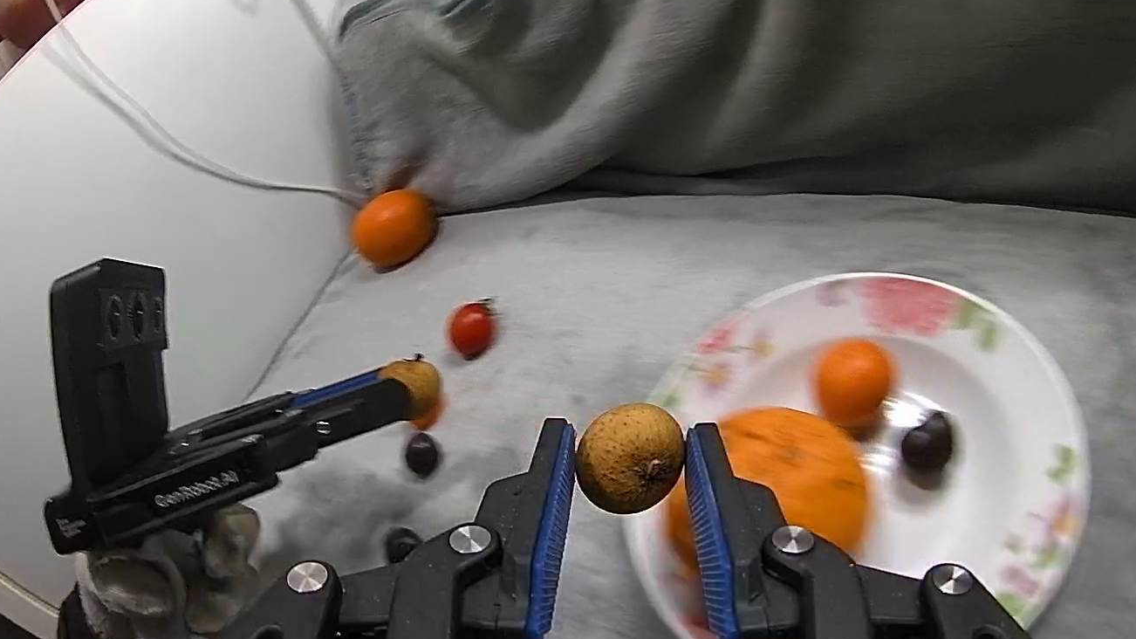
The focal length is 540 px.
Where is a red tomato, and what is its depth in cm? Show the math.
Location: (470, 323)
Opposite edges: (465, 304), (479, 355)
Apparent size = √((479 − 465)² + (355 − 304)²) = 53 px
Actual size ≈ 3.3 cm
Depth = focal length × actual size ÷ apparent size = 540 × 3.3 ÷ 53 = 33.6 cm
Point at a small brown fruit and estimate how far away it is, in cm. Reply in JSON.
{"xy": [630, 453], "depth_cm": 11.6}
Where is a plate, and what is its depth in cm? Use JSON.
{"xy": [1009, 508], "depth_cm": 15.0}
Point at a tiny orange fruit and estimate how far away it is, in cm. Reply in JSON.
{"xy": [853, 378], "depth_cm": 19.5}
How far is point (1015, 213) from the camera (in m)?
0.252
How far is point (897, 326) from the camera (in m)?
0.218
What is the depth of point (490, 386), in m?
0.313
